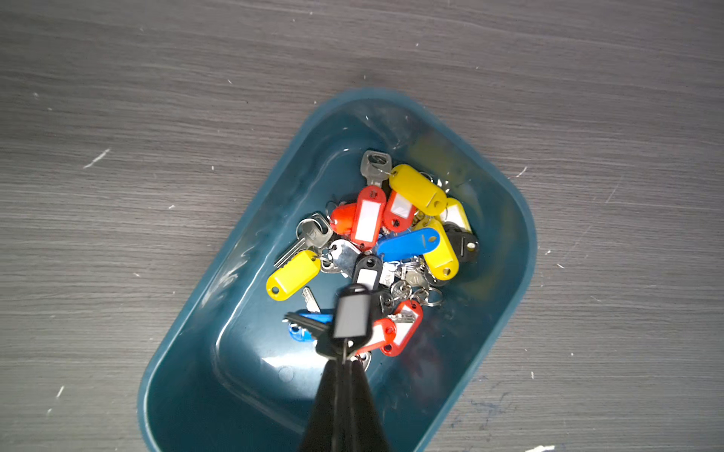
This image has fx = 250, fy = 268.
Operator: For this image, is the camera closer to the teal storage box at x=242, y=375 or not, when compared with the spot at pixel x=606, y=393?
(A) Yes
(B) No
Robot: A
Operator: Estimate depth: the counter at x=117, y=117.
(A) 8 inches
(B) 14 inches
Robot: A
Operator: Tell me the distance from the camera to the spot at pixel x=314, y=168.
(A) 8 inches
(B) 16 inches
(C) 32 inches
(D) 4 inches
Robot: A
Operator: How far from the camera would you say the spot at pixel x=210, y=166 is?
(A) 8 inches
(B) 31 inches
(C) 16 inches
(D) 62 inches
Robot: A
Operator: Give me the depth of the spot at pixel x=309, y=173.
(A) 15 inches
(B) 4 inches
(C) 8 inches
(D) 29 inches
Robot: C
Operator: Guess how far the spot at pixel x=410, y=429 is from the lens.
(A) 4 inches
(B) 7 inches
(C) 10 inches
Robot: B
Operator: Let me know the depth of the spot at pixel x=394, y=373.
(A) 8 inches
(B) 4 inches
Robot: A
